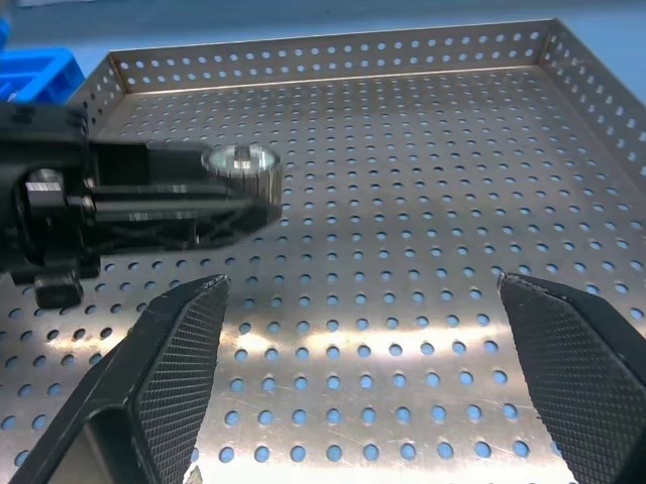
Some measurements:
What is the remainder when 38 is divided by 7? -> Three
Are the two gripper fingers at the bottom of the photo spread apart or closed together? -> Spread apart
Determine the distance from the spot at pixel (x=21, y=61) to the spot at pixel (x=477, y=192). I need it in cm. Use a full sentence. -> The real-world distance between the spot at pixel (x=21, y=61) and the spot at pixel (x=477, y=192) is approximately 40.0cm.
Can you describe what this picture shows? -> A gripper's two dark fingers reach over a shiny metal tray full of round holes, with a black mechanical device extending in from the left.
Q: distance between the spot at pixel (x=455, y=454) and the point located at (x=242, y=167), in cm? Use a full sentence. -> The straight-line distance between the spot at pixel (x=455, y=454) and the point located at (x=242, y=167) is 14.8cm.
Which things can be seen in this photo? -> A perforated metal tray, a black mechanical device with a silver cylindrical part, two dark gripper fingers and part of a blue plastic container are in view.
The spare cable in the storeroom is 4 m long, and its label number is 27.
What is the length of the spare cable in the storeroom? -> The spare cable is 4 m long.
